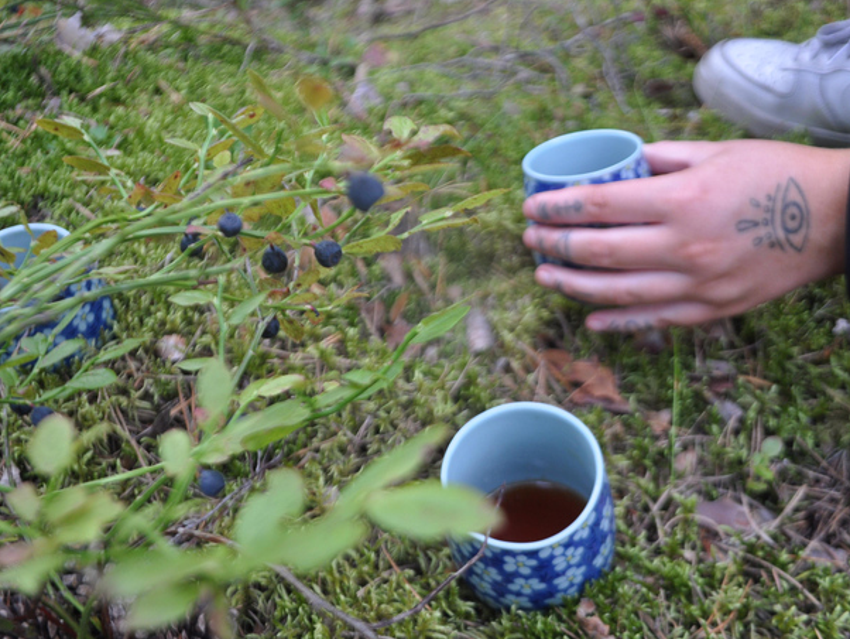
grip width for the green leaf at (431, 511): 12 millimetres
est. length of the green leaf at (431, 511): 27 millimetres
